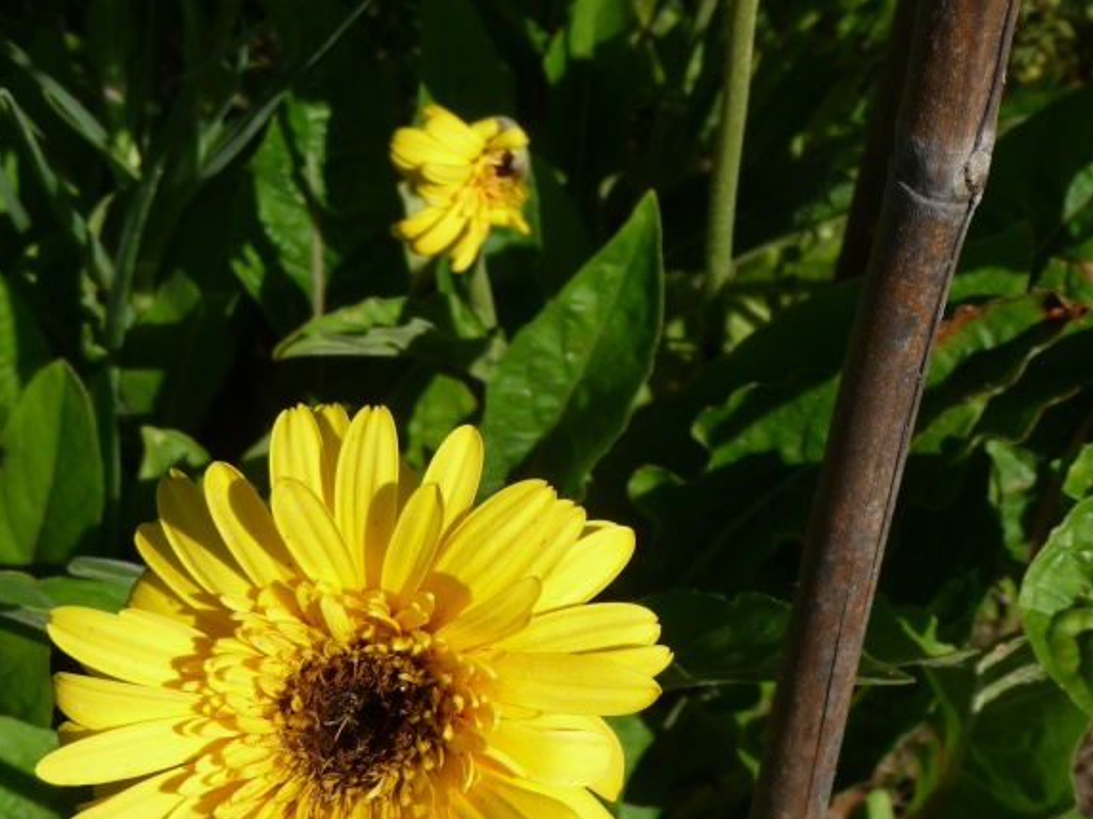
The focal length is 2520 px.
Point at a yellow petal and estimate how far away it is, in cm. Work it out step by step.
Pixel: (123, 752)
Opposite edges: (37, 772), (207, 737)
Size in the image = √((207 − 37)² + (772 − 737)²) = 174 px
True size ≈ 2.7 cm
Depth = focal length × true size ÷ size in the image = 2520 × 2.7 ÷ 174 = 39.1 cm
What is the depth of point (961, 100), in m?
0.324
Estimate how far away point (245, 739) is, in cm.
40.2
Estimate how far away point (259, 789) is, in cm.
40.0
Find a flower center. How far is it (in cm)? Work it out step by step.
Pixel: (362, 718)
Opposite edges: (278, 731), (446, 707)
Size in the image = √((446 − 278)² + (731 − 707)²) = 170 px
True size ≈ 2.7 cm
Depth = focal length × true size ÷ size in the image = 2520 × 2.7 ÷ 170 = 40.0 cm
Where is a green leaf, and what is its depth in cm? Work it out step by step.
Pixel: (580, 364)
Opposite edges: (492, 490), (657, 203)
Size in the image = √((657 − 492)² + (490 − 203)²) = 331 px
True size ≈ 6.3 cm
Depth = focal length × true size ÷ size in the image = 2520 × 6.3 ÷ 331 = 48.0 cm
